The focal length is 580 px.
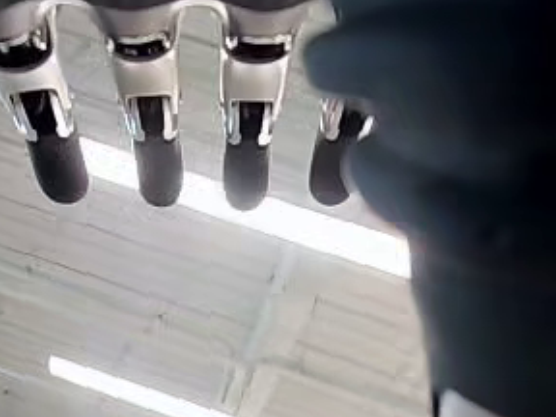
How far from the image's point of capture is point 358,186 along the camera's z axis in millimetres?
65

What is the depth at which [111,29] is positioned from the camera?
0.114m

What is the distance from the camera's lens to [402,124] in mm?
56

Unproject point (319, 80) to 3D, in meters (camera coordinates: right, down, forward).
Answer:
(0.004, -0.013, 0.065)

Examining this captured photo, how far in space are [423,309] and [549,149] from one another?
0.063ft

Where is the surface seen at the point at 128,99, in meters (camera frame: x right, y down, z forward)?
(-0.038, -0.027, 0.151)

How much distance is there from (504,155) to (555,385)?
0.021 m

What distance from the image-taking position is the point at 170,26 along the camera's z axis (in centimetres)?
12.4

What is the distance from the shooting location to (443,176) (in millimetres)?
54

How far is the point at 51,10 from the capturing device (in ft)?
0.291

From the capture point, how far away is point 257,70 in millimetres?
144

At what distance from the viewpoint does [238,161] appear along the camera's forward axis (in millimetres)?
180

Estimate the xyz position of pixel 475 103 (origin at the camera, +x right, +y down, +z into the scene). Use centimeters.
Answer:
(1.6, -0.8, 5.0)

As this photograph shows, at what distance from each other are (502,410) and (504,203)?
2.0 centimetres

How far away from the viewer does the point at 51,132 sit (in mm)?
138

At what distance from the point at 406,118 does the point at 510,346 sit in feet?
0.073
